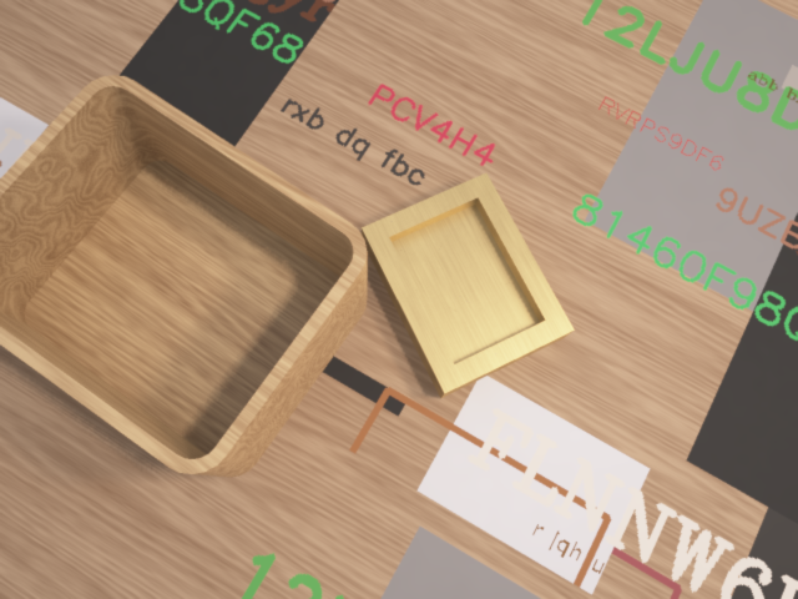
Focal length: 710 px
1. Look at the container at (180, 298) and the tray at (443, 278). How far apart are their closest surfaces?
0.9 cm
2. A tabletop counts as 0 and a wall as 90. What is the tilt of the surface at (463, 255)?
0 deg
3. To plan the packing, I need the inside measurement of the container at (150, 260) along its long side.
11.5 cm
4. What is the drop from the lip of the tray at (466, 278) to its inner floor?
0.8 cm
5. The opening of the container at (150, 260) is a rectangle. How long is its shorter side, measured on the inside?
9.3 cm
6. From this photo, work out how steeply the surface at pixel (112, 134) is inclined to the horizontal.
90 deg
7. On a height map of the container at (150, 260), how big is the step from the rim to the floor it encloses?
6.1 cm
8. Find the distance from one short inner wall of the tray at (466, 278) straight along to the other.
6.1 cm
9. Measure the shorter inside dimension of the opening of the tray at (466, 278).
4.3 cm
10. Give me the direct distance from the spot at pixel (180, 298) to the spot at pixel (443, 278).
11.4 cm
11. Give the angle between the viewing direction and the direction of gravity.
15 deg
